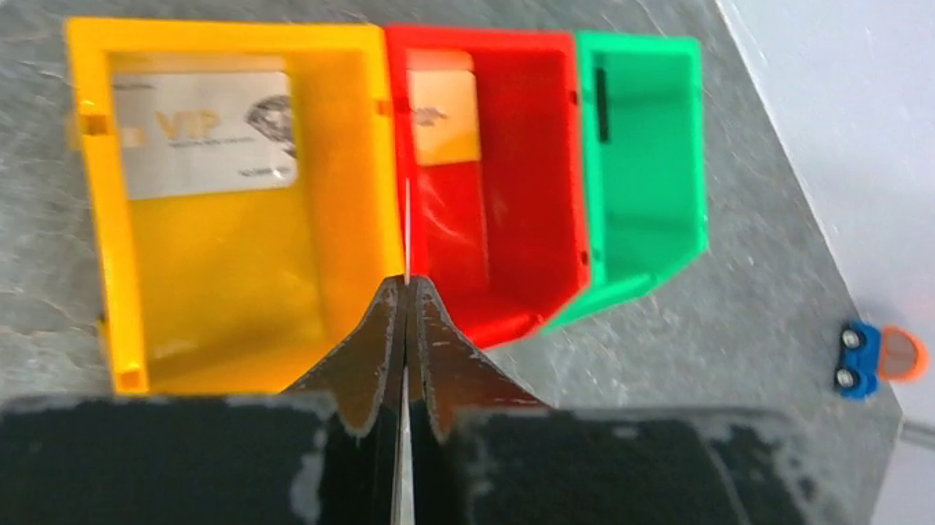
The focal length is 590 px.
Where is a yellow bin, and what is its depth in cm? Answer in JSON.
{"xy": [237, 264], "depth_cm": 29.5}
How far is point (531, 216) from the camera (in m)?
0.354
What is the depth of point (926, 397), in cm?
81.9
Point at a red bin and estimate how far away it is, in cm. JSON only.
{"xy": [510, 244], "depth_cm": 37.2}
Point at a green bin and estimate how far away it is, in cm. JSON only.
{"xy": [647, 175], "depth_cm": 41.9}
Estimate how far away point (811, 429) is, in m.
0.698
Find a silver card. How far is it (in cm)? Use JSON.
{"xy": [202, 134], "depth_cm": 27.2}
